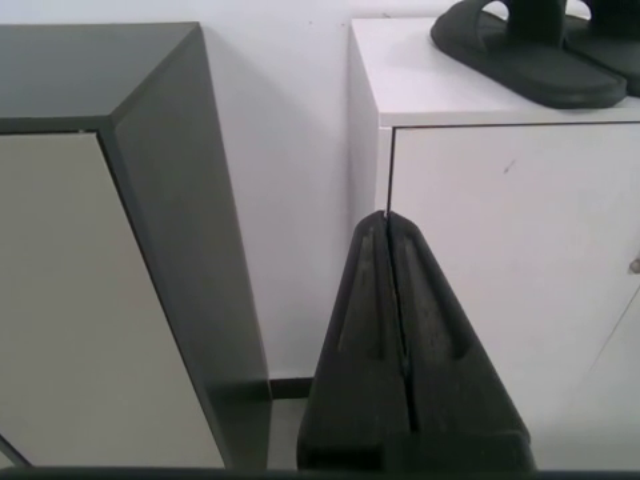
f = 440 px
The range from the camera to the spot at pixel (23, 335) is 405 millimeters.
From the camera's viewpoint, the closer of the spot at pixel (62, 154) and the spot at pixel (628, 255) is the spot at pixel (62, 154).
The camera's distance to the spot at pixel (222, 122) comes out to 536 millimeters.
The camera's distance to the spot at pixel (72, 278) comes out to 360 millimeters.
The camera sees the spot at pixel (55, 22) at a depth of 468 millimeters.
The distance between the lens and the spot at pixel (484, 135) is 282 millimeters.
